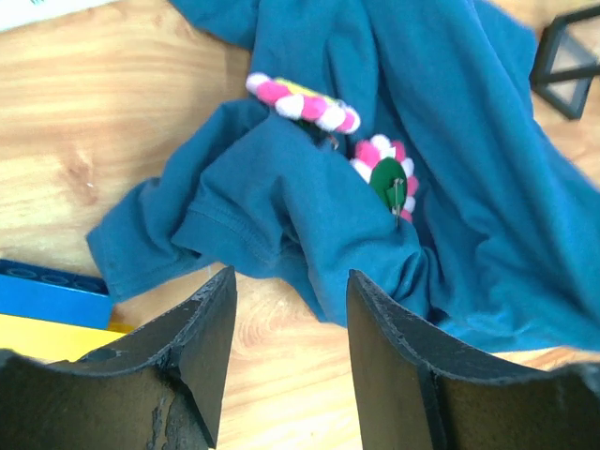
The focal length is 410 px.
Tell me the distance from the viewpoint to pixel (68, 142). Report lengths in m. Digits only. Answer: 0.23
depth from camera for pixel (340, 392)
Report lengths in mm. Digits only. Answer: 305
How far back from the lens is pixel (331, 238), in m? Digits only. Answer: 0.22
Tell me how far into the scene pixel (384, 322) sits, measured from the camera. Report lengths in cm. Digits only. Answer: 9
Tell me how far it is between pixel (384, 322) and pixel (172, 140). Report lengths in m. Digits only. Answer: 0.21
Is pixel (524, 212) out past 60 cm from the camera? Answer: no
